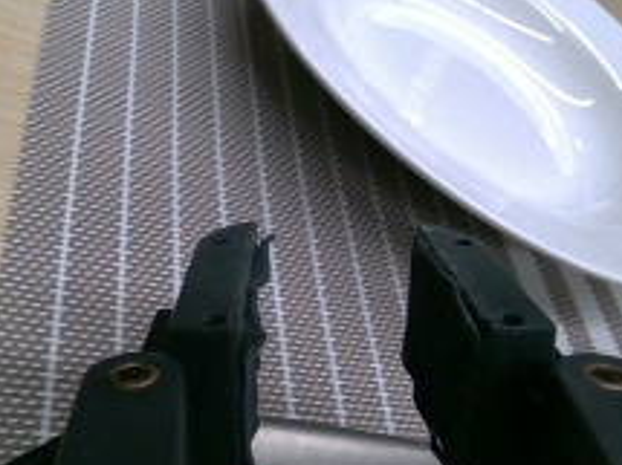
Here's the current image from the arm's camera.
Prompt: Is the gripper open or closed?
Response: Open.

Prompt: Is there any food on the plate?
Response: No, none is visible.

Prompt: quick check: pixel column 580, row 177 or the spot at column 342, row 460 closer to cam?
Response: the spot at column 342, row 460

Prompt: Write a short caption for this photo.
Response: An open black gripper hovers over a striped woven mat beside a shiny white dish.

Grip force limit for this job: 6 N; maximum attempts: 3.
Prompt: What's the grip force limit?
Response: 6 N.

